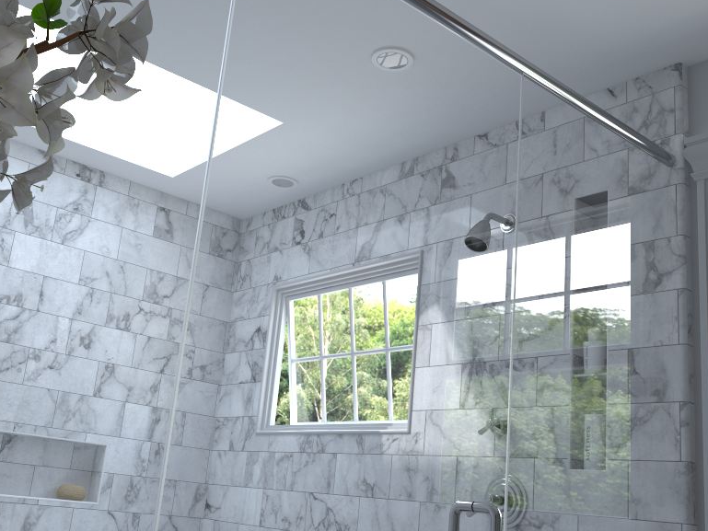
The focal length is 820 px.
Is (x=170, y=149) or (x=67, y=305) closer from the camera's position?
(x=67, y=305)

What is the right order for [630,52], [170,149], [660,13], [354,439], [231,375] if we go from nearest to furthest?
[660,13] → [630,52] → [354,439] → [231,375] → [170,149]

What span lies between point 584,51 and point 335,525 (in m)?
3.06

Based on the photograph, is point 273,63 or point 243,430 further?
point 273,63

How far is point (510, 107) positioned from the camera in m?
6.19

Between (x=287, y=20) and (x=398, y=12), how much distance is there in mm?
792

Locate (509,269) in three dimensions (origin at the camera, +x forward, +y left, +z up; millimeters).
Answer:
(5535, -1046, -26)

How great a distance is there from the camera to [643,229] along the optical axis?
5.87m

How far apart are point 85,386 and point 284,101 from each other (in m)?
2.39

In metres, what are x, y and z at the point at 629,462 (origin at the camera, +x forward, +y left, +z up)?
(4.81, -1.61, -1.15)

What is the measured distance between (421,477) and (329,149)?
257 centimetres

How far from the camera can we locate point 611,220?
5.85 meters

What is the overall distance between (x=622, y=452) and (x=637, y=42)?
9.93 feet

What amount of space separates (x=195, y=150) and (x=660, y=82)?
4.17m

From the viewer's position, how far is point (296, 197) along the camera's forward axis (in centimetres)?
632

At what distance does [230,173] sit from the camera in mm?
6129

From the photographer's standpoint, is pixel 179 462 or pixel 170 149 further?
pixel 170 149

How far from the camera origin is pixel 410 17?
5.84 metres

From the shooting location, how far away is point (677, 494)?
222 cm

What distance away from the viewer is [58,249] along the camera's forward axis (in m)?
5.66

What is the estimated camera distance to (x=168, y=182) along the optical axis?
6185 millimetres

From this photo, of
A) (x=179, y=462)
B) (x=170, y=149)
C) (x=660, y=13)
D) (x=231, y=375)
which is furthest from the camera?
(x=170, y=149)

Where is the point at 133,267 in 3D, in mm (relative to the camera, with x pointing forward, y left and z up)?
(5850, 1590, -13)
